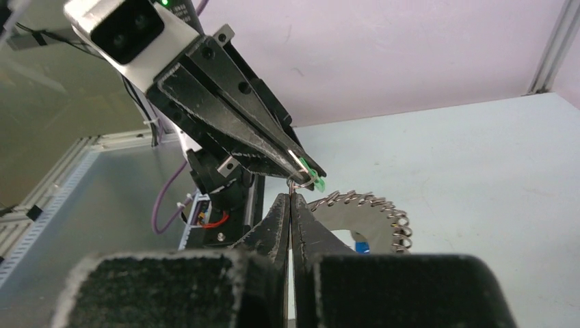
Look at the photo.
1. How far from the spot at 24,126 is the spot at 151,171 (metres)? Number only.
0.832
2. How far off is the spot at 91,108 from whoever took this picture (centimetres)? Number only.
96.9
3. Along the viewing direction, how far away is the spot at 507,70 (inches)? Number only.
28.8
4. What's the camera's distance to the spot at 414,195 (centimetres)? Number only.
54.3
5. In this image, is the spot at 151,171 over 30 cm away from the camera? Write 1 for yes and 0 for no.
1
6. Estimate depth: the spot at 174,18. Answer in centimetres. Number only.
20.0
